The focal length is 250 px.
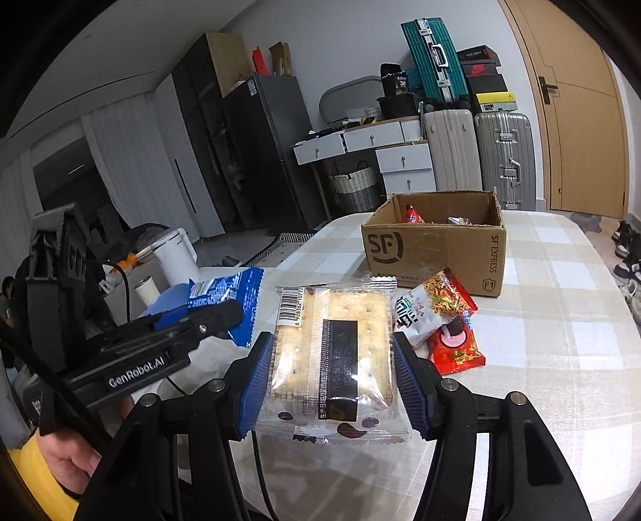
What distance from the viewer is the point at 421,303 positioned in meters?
0.27

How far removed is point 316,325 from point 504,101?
197.0cm

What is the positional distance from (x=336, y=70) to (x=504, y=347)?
2.67 m

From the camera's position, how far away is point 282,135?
2.03m

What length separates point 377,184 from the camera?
201.4cm

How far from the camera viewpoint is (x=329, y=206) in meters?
2.37

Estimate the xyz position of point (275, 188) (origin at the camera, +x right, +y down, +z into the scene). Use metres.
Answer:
(-0.577, -0.904, 2.338)

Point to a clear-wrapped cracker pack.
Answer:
(332, 353)

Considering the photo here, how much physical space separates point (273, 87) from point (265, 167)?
0.86 metres

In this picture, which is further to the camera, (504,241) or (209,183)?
(209,183)

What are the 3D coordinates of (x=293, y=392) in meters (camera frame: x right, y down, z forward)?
(-0.018, 0.053, 0.105)

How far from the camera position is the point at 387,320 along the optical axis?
130mm

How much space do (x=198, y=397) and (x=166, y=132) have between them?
167.71 inches

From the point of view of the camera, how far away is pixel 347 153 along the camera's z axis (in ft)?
6.48

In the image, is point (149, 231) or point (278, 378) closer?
point (278, 378)

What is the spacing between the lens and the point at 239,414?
0.222 feet

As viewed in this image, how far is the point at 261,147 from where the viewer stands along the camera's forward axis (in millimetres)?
2115

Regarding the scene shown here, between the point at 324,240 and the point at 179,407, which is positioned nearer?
the point at 179,407
